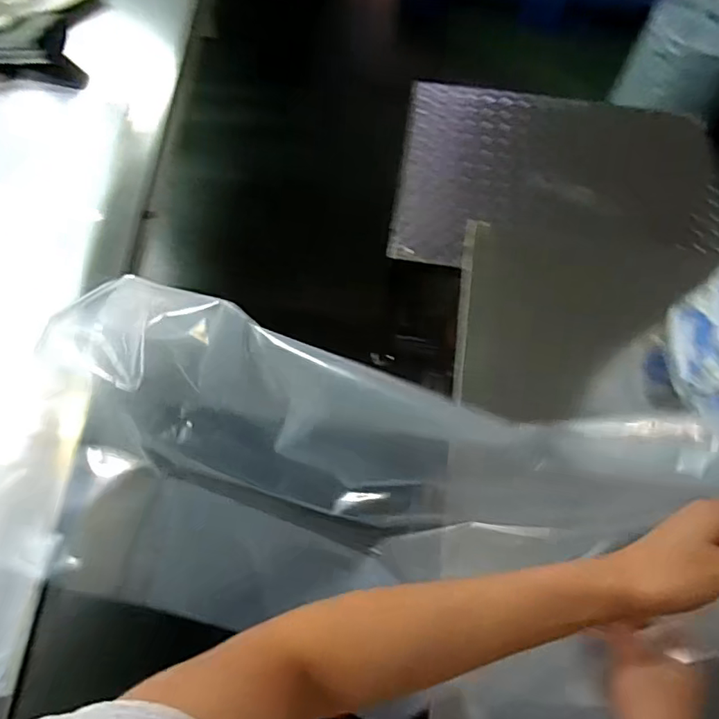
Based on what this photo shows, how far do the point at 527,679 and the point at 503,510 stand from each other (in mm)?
143

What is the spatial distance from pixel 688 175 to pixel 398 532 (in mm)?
1165

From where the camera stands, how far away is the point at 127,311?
1.824 ft

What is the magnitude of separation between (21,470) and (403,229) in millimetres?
816

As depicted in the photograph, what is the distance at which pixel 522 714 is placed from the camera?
18.01 inches

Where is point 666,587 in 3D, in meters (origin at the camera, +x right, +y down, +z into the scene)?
(0.182, 0.137, 0.321)

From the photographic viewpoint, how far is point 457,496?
20.08 inches

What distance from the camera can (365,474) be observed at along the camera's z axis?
1.677 ft

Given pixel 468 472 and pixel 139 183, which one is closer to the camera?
pixel 468 472

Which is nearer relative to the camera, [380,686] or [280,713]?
[280,713]

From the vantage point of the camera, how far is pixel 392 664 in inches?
12.78

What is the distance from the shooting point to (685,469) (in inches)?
17.08

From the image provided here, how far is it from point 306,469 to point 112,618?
26.5cm

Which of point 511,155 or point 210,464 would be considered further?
point 511,155

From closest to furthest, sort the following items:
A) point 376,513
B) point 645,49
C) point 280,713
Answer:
point 280,713 → point 376,513 → point 645,49

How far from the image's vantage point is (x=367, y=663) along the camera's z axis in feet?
1.06

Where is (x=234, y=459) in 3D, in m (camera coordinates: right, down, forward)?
(-0.125, 0.102, 0.537)

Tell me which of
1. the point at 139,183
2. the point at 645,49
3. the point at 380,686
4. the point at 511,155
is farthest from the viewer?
the point at 645,49

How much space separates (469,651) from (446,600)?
0.109ft

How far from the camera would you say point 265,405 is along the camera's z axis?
52.3cm

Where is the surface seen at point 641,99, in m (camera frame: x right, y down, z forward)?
(0.883, -0.804, 1.776)

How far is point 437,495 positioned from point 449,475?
0.087ft

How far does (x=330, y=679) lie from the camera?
12.41 inches
